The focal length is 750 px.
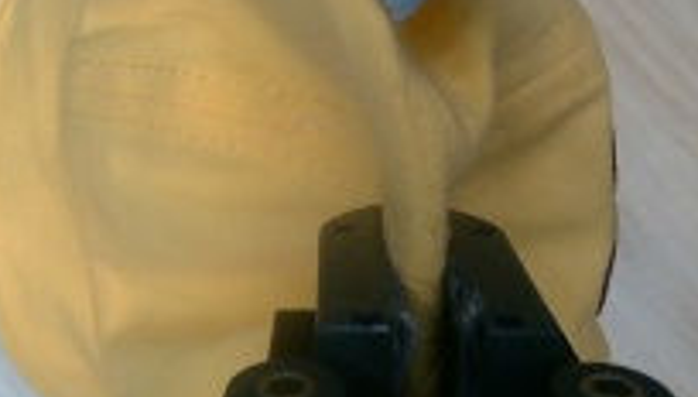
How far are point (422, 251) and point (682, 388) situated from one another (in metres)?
0.254

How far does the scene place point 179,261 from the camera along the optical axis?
5.42 inches

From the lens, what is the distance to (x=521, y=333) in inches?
3.04

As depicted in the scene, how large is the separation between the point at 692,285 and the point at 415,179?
10.10 inches

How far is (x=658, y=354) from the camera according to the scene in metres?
0.301

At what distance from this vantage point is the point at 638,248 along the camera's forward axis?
30.4 cm

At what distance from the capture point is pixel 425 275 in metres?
0.093

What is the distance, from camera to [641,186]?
308 millimetres

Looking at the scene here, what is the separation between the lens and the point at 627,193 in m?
0.306

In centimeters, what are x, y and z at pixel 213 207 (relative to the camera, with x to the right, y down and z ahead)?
(-2.4, 0.2, 13.1)

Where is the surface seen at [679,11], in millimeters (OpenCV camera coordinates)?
(139, -78, 320)

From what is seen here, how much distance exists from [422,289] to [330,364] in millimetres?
20

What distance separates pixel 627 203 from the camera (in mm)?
306

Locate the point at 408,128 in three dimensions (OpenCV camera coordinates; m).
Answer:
(0.007, -0.008, 0.090)

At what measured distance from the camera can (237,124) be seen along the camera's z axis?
12.7 centimetres
